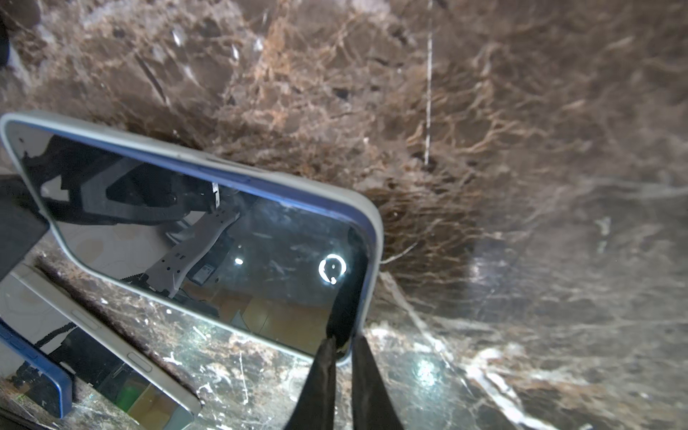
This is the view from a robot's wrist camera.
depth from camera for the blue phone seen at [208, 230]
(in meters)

Roughly 0.100m

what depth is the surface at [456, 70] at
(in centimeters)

Roughly 6.4cm

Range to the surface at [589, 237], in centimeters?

Roughly 7.0cm

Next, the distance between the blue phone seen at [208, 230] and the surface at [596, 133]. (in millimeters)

Roughly 129mm

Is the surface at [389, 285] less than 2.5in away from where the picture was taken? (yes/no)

No

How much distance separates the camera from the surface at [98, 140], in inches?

Roughly 3.1in

